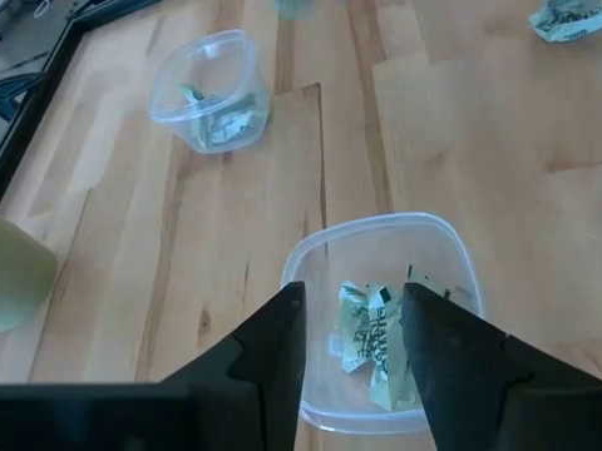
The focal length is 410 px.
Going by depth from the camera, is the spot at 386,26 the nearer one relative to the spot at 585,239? no
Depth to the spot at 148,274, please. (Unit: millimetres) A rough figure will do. 302 mm
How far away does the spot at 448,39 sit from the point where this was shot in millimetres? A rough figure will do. 311 mm
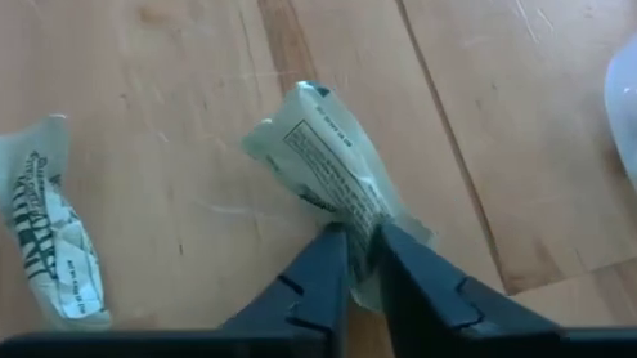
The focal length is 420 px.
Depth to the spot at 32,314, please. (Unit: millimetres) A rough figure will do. 102 mm
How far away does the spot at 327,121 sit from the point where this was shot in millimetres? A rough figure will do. 98 mm
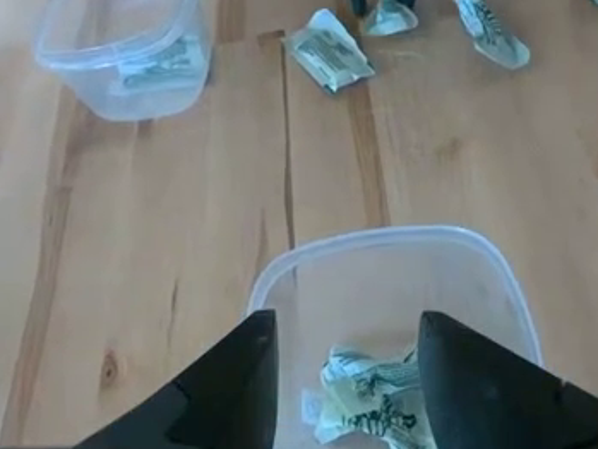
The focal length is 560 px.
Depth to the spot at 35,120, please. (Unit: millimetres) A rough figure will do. 342 mm
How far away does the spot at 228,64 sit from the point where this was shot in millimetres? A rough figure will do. 328 mm
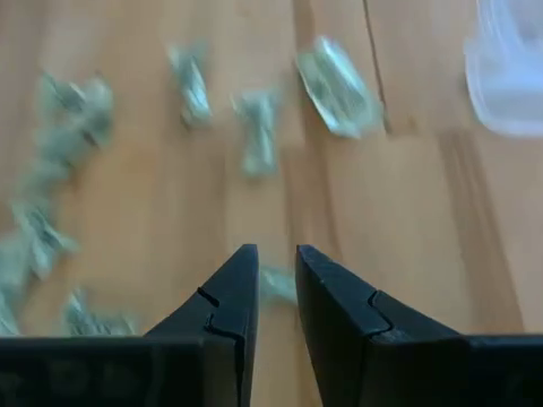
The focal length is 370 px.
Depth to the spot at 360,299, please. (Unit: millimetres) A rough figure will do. 74 mm
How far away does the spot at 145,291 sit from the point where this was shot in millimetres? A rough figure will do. 187 mm
